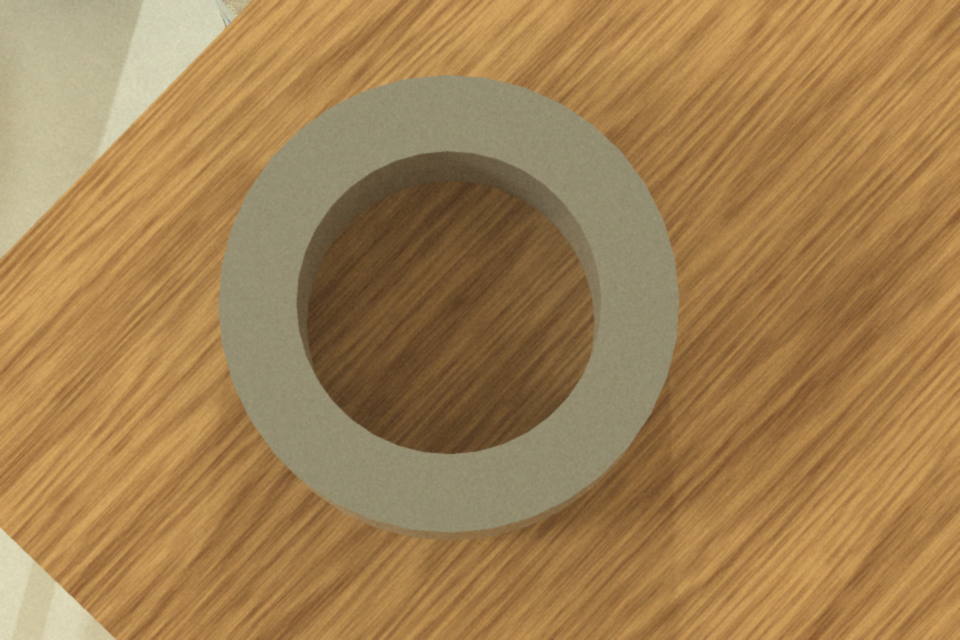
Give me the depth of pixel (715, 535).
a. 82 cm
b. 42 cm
a
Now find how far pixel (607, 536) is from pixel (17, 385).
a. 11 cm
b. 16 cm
b
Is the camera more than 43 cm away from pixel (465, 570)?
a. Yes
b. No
a
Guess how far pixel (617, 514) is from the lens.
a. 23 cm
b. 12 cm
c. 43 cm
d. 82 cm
d
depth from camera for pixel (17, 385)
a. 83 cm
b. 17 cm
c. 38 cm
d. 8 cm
a
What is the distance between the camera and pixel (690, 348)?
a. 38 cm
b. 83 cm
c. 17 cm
b
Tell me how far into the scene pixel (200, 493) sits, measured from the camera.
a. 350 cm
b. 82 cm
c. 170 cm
b
